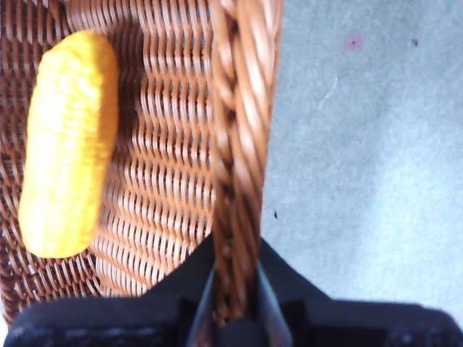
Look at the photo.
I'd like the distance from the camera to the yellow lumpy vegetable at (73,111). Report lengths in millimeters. 166 millimeters.
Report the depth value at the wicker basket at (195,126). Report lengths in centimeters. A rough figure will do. 16 centimeters.
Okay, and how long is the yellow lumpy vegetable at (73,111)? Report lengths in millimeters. 124 millimeters.
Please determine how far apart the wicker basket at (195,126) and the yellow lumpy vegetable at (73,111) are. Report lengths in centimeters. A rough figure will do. 6 centimeters.
